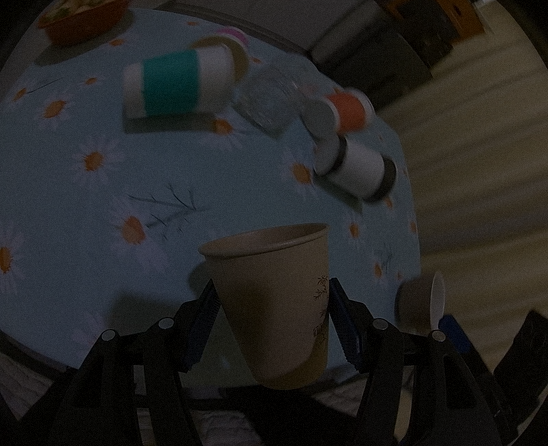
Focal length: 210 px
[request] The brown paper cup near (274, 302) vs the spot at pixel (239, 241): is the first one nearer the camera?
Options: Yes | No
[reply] Yes
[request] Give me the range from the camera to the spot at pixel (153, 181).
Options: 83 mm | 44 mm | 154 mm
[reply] 154 mm
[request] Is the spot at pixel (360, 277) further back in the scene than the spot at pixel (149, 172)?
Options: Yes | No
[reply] Yes
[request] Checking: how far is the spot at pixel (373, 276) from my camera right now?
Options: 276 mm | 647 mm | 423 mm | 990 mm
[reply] 276 mm
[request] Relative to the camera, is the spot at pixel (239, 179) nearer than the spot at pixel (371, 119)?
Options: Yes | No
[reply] Yes
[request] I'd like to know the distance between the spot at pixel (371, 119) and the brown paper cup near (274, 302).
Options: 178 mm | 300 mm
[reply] 300 mm
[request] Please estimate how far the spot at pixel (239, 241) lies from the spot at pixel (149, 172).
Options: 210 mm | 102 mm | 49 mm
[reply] 102 mm
